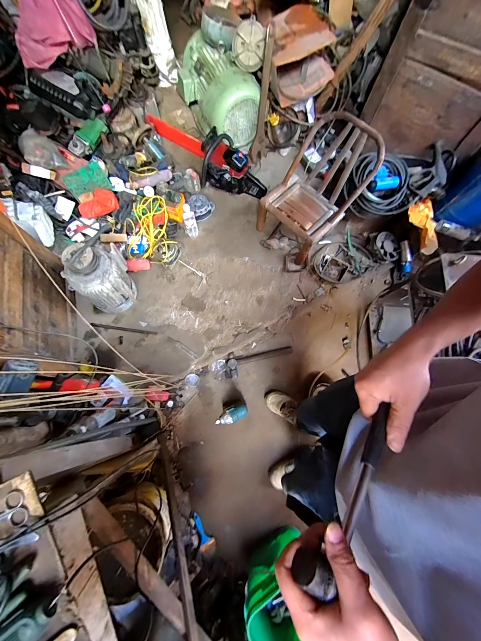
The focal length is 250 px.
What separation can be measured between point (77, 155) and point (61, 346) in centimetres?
80.8

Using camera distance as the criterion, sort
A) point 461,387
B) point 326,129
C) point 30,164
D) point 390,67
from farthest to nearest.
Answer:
point 326,129 > point 30,164 > point 390,67 > point 461,387

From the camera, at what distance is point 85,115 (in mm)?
1004

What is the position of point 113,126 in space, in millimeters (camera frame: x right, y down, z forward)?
(-565, -863, 1126)

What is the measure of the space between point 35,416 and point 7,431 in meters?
0.131

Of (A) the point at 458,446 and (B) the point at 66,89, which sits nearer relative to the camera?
(A) the point at 458,446

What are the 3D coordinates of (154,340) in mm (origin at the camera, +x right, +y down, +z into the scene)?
(-414, 94, 1216)

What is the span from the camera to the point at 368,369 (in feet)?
1.053

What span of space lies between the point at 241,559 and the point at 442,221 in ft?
5.594

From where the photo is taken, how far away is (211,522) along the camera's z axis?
1101mm

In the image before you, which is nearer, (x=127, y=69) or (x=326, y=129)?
(x=127, y=69)

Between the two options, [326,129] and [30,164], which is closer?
[30,164]

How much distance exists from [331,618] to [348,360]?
1156mm

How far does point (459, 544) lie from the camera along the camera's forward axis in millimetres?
216

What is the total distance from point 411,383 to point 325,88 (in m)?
1.337

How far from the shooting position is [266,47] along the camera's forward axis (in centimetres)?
97.1

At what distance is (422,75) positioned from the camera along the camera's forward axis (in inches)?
34.30

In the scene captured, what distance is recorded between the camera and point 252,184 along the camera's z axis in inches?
51.32

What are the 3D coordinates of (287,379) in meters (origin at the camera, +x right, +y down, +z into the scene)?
(0.235, 0.292, 1.253)

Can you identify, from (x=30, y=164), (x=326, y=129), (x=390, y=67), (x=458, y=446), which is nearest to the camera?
(x=458, y=446)

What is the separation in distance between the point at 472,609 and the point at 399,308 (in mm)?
1187

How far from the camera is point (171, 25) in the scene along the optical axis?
1.225 m

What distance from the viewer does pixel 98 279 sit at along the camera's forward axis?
37.71 inches
